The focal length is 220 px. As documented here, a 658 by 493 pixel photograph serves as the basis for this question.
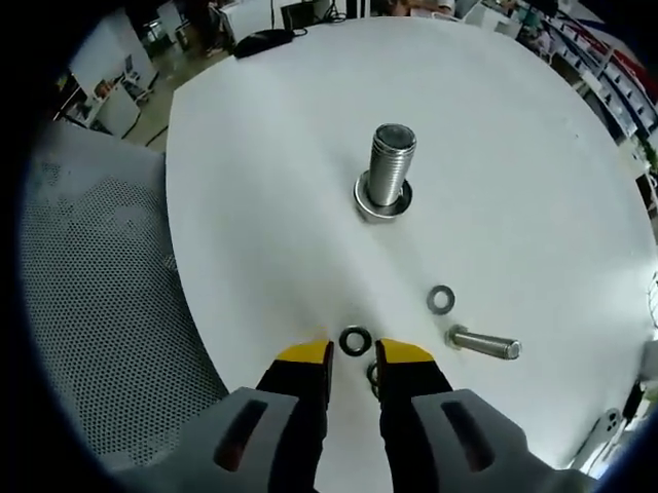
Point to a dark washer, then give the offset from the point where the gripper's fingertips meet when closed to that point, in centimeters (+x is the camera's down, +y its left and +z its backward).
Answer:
(357,340), offset (0.2, 0.4, 0.2)

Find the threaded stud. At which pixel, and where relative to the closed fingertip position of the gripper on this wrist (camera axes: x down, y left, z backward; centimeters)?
[393, 175], offset (-9.0, -1.2, 2.8)

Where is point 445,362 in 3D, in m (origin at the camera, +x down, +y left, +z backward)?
(0.076, -0.066, -0.119)

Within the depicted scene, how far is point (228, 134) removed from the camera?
0.178m

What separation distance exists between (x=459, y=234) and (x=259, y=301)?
146mm

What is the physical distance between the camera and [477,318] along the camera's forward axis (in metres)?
0.125

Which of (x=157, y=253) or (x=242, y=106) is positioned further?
(x=242, y=106)

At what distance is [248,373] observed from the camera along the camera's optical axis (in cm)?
12.0

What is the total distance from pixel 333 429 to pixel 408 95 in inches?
12.04

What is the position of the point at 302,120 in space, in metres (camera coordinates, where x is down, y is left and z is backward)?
(-0.117, 0.039, -0.176)

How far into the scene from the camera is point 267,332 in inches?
5.04

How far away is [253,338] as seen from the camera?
0.127 metres

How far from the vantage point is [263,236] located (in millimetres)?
146

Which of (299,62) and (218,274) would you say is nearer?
(218,274)

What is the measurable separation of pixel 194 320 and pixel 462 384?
200mm

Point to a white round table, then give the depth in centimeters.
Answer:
(267, 204), 15.2 centimeters

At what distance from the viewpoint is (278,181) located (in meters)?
0.157

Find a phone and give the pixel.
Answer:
[614, 426]

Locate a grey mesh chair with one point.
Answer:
(93, 287)

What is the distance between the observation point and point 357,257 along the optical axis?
0.140m

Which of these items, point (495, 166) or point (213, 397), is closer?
point (213, 397)

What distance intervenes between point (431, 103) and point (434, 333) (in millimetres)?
219

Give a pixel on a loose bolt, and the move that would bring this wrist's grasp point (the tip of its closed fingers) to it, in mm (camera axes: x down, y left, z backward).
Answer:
(483, 343), offset (-8, -56, 44)
